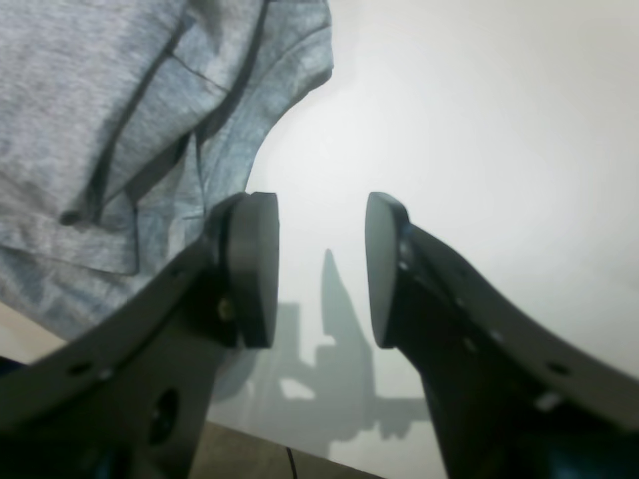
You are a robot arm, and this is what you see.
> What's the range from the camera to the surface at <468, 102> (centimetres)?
20.1 cm.
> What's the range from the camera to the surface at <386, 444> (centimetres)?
22.2 cm.
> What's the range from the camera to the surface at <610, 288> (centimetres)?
20.7 cm.
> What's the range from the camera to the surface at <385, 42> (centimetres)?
20.1 cm.
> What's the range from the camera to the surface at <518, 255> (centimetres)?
20.7 cm.
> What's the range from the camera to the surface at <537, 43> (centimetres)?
19.5 cm.
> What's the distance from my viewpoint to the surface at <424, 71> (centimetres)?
20.1 cm.
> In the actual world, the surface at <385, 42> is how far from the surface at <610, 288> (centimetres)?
19.5 cm.
